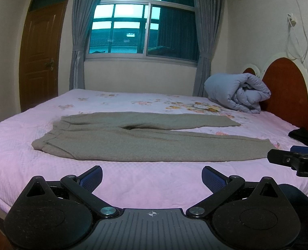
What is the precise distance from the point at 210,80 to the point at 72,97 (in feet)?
4.396

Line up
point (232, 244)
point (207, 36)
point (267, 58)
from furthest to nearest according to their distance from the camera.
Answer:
1. point (207, 36)
2. point (267, 58)
3. point (232, 244)

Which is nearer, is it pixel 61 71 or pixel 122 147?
pixel 122 147

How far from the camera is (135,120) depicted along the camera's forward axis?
646 millimetres

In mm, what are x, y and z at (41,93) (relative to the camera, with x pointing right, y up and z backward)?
(-1712, 505, -1814)

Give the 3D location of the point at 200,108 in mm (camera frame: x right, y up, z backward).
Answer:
(336, 121, -1052)

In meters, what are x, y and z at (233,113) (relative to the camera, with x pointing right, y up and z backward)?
(0.591, 0.088, -1.017)

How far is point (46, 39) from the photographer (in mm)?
1577

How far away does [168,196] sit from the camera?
0.262m

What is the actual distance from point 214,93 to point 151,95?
603 mm

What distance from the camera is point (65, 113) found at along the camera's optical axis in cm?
71.1

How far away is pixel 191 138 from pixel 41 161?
0.484 metres

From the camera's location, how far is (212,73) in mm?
2069

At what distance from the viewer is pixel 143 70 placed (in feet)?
6.475

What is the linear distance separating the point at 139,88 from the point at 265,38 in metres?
1.749

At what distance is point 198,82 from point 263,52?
1.043 meters

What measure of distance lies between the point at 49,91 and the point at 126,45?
1322 mm

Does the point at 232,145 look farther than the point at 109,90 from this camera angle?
No

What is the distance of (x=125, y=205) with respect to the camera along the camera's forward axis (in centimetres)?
22.8

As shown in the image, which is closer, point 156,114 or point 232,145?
point 232,145

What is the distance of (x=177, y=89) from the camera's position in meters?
2.095

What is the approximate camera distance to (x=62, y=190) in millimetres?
81

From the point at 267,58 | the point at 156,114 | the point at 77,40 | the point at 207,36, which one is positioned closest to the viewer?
the point at 156,114
